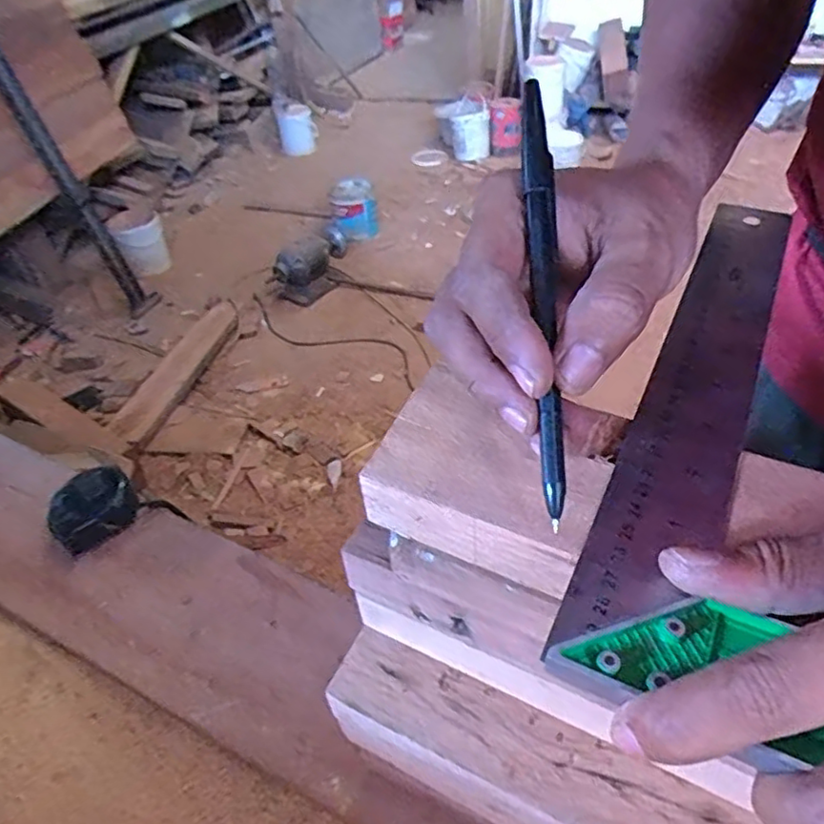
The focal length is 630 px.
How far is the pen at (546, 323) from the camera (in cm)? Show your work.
Edges: (529, 78), (561, 517)
True size across the line of sight: about 14.5 cm
Size in pixels = sqrt((561 - 529)^2 + (517 - 78)^2) = 440 px
Distance from the camera = focal length * true size / size in pixels = 630 * 14.5 / 440 = 20.8 cm
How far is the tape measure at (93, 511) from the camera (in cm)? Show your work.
Edges: (50, 533), (130, 482)
True size across the line of sight: about 7.8 cm
Size in pixels = sqrt((130 - 50)^2 + (533 - 482)^2) = 95 px
Distance from the camera = focal length * true size / size in pixels = 630 * 7.8 / 95 = 51.7 cm
